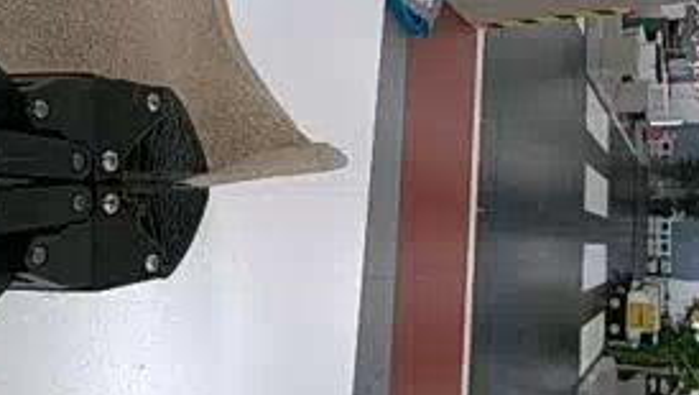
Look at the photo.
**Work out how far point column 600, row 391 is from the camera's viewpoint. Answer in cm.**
~706.4 centimetres.

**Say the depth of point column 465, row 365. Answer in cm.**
~301.1 centimetres.

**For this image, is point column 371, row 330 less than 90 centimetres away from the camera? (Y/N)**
N.

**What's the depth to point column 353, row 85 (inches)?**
~18.4 inches.

